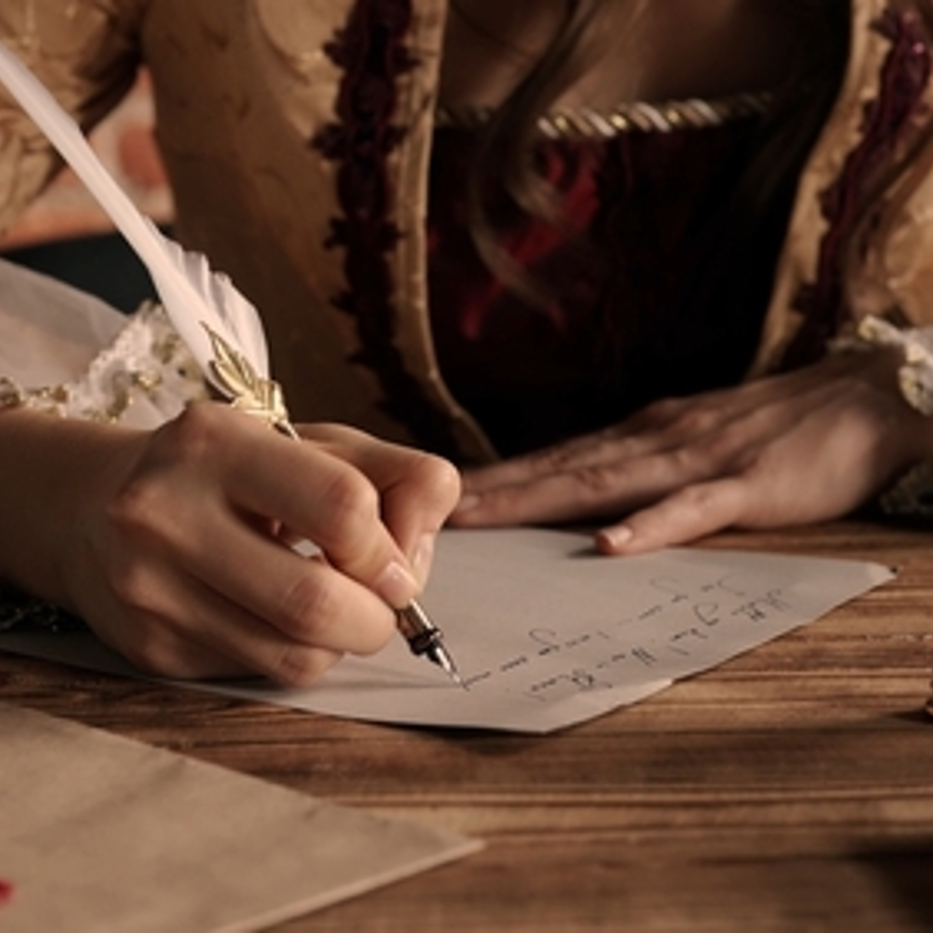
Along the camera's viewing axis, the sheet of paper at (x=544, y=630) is 32 inches out.
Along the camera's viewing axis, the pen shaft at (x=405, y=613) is 30 inches out.
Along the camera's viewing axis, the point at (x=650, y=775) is 27 inches out.
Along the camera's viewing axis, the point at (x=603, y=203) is 45 inches out.
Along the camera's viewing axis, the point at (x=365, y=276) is 44 inches out.
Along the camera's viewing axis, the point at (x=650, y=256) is 46 inches out.
